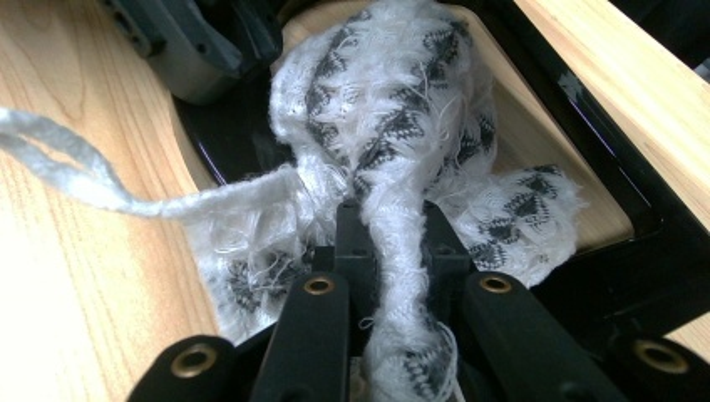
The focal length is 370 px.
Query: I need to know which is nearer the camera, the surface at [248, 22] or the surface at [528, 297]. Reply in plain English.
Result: Of the two, the surface at [248, 22] and the surface at [528, 297], the one nearest the camera is the surface at [528, 297].
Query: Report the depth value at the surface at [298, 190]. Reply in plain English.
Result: The estimated depth of the surface at [298, 190] from the camera is 9.7 cm.
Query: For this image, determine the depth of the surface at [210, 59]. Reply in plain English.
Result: The surface at [210, 59] lies at roughly 10.1 cm from the camera.
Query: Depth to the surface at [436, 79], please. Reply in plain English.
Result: The surface at [436, 79] is at a depth of 9.0 cm.
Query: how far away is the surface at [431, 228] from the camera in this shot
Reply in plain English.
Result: The surface at [431, 228] has a depth from the camera of 8.5 cm.
